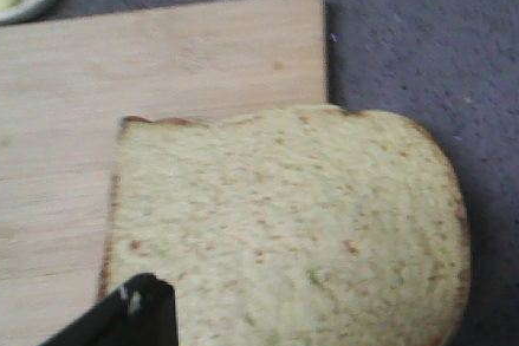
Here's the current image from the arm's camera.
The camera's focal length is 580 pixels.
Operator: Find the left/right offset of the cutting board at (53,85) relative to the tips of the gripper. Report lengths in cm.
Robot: Left by 14.5 centimeters
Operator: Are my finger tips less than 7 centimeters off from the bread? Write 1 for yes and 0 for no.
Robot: 0
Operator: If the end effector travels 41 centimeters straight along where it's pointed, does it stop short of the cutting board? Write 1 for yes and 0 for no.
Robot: 0
